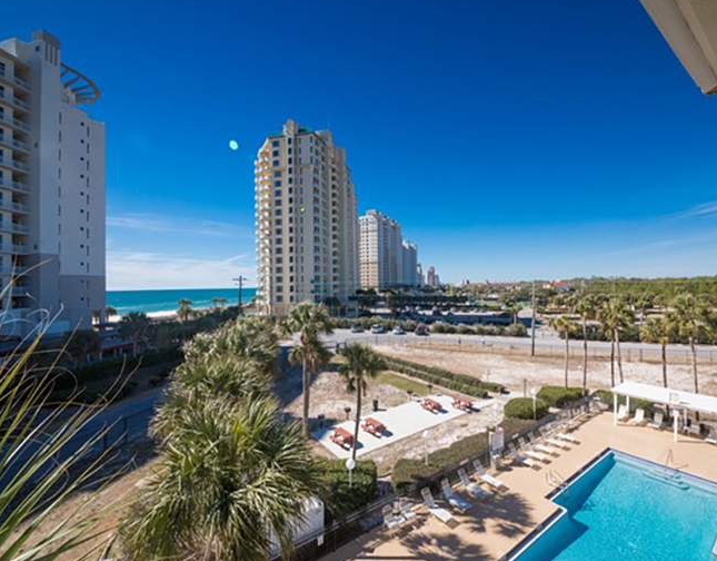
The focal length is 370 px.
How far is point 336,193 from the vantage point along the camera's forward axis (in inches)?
2821

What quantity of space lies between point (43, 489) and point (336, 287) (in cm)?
6916

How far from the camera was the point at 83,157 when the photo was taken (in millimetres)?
40906

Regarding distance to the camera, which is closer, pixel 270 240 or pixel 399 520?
pixel 399 520

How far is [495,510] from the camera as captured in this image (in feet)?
39.4

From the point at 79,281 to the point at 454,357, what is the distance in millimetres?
39698

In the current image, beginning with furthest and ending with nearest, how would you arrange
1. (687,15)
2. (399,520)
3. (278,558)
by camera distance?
(399,520) > (278,558) > (687,15)

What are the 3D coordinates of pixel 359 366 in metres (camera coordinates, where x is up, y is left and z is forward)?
(-3.63, -0.09, 15.48)

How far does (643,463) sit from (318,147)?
2442 inches

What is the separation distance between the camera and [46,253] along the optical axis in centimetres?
3617

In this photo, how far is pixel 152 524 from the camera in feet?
18.0

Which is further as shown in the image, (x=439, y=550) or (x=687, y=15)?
(x=439, y=550)

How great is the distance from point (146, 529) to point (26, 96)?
47.3 meters

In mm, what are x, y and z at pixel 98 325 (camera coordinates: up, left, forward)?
(-5016, 28892, 42084)

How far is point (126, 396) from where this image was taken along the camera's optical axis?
1037 inches

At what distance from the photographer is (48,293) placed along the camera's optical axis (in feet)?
117

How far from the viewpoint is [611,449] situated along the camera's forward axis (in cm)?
1581

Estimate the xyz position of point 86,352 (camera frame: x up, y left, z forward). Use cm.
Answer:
(-536, 2029, 2825)

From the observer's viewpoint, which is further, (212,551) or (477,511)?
(477,511)

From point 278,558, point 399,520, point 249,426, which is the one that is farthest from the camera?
point 399,520

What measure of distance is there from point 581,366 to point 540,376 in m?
5.97

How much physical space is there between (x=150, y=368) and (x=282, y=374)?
1138cm

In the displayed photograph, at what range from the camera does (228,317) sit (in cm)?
4617
